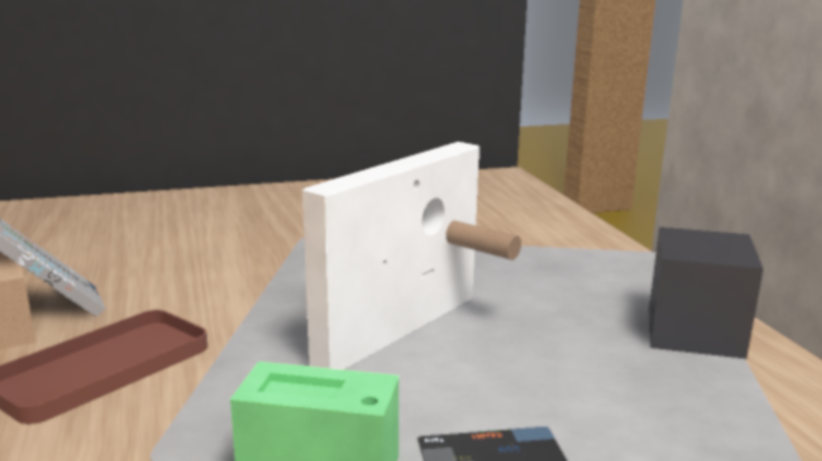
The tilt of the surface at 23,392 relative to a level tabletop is 0°.
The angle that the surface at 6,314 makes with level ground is 90°.
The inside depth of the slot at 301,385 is 6 mm.
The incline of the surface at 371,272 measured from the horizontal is 90°.
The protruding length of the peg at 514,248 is 59 mm.
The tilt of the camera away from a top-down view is 71°.
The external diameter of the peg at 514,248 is 20 mm.
